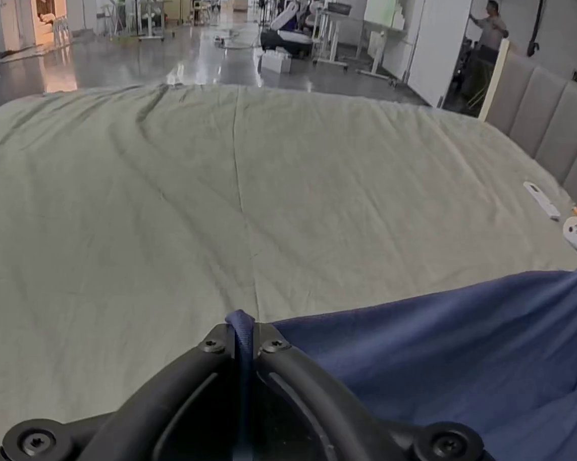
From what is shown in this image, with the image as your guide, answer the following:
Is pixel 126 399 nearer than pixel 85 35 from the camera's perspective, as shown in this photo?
Yes

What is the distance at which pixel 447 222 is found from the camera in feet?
1.53

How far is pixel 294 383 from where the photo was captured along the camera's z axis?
2.98 inches

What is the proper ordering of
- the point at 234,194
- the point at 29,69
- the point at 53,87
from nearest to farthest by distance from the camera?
the point at 234,194
the point at 53,87
the point at 29,69

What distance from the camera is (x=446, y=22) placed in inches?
83.96

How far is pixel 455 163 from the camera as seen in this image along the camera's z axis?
2.136ft

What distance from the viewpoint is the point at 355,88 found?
2.77 m

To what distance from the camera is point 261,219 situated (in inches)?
15.52

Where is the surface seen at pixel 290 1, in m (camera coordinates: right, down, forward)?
(0.140, -2.920, 2.913)

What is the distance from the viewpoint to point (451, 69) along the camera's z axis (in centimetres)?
220.4

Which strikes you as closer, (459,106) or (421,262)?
(421,262)

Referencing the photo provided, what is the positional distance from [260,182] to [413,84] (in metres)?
3.41

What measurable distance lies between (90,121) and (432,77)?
10.408 ft

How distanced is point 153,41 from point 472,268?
17.597 ft

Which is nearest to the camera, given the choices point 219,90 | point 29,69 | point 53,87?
point 219,90

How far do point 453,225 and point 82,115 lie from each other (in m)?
0.86

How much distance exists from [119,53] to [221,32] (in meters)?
2.19

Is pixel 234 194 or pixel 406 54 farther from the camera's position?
pixel 406 54

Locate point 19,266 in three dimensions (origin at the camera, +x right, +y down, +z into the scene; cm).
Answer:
(-33.0, 5.6, 25.0)

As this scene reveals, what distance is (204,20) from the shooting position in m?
5.07

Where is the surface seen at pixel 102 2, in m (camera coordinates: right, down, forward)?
(-3.865, -4.933, 3.915)

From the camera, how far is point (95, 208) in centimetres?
34.8

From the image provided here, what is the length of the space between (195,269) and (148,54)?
4164 millimetres
